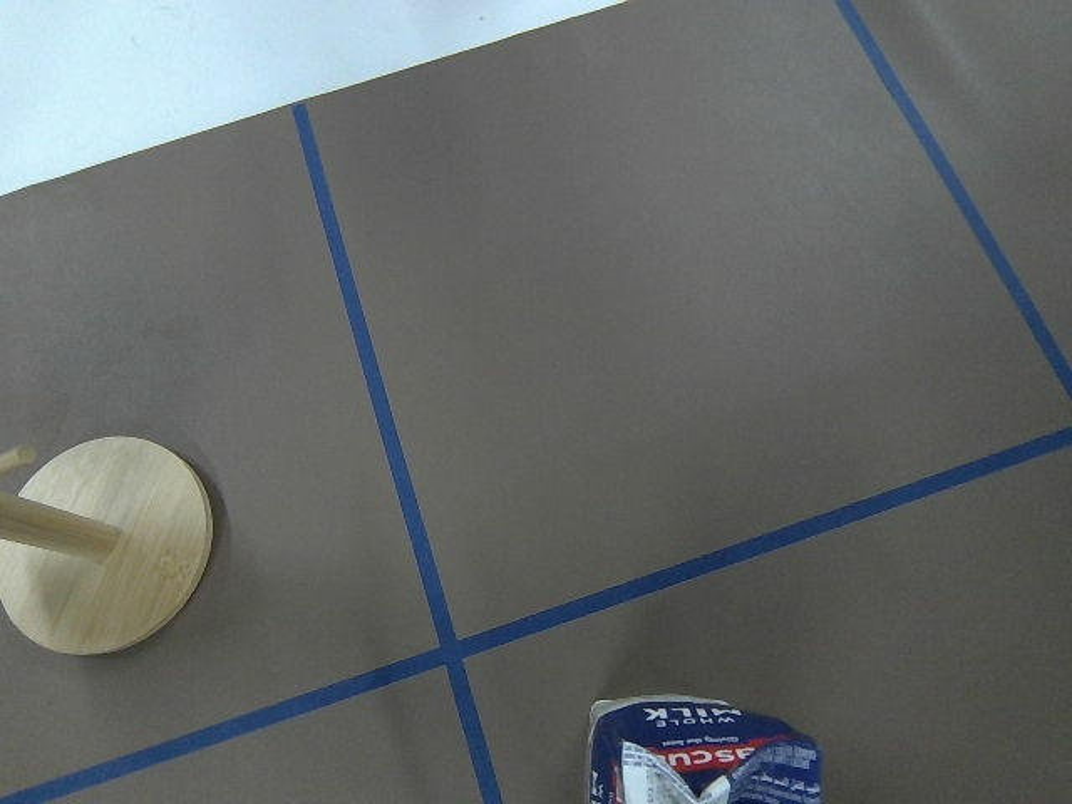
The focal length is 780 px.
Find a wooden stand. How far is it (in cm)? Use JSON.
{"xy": [106, 535], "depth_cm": 44.8}
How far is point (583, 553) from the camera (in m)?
0.454
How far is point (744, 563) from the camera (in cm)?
44.7
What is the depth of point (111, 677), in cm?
44.6
